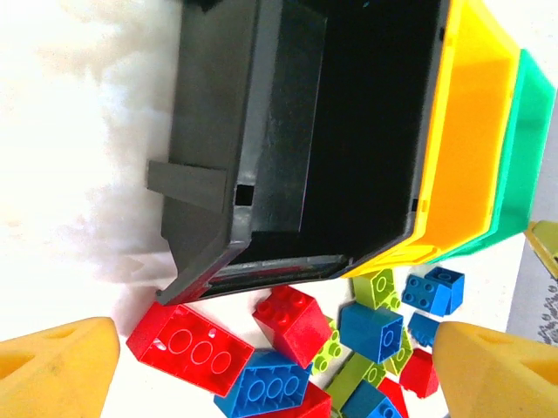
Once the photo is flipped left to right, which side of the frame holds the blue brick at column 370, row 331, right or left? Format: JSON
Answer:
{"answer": "left"}
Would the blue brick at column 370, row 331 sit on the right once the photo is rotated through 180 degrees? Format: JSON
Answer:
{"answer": "no"}
